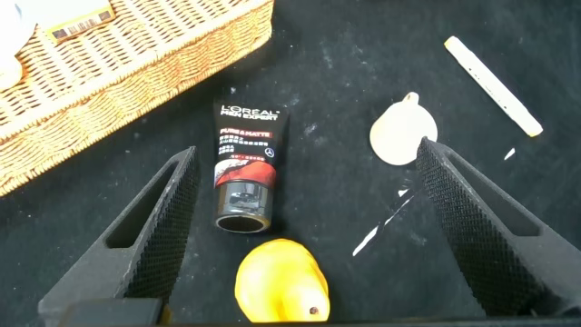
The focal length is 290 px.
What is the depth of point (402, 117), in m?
0.285
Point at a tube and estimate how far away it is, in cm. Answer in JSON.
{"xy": [249, 127], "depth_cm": 27.3}
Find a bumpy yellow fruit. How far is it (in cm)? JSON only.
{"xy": [281, 292], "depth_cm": 19.0}
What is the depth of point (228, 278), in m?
0.248
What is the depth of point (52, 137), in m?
0.225
